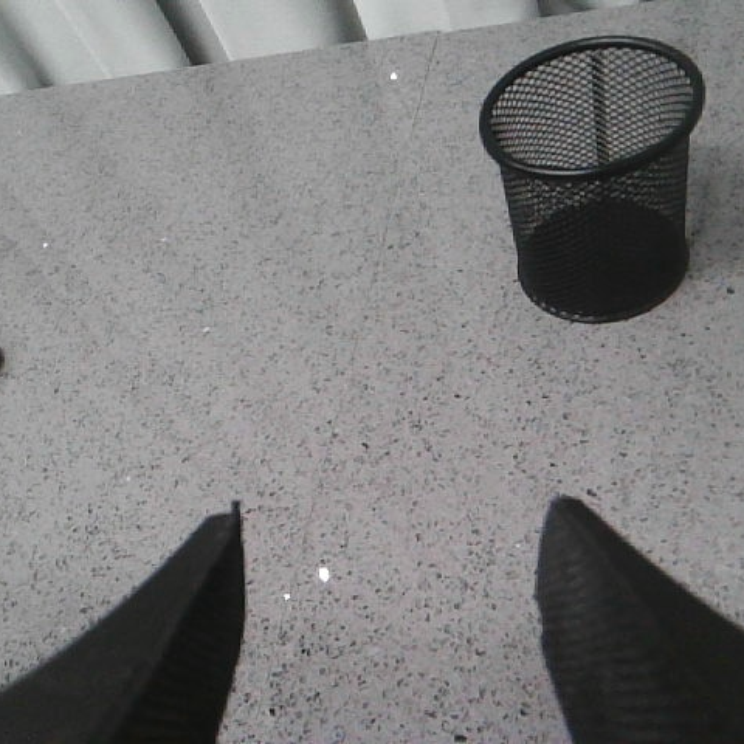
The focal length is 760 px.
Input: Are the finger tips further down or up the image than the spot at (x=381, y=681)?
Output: up
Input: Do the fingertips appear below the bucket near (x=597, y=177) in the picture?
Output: yes
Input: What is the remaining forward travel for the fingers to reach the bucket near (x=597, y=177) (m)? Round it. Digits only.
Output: 0.19
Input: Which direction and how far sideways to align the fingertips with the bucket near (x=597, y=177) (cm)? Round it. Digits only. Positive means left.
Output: -8
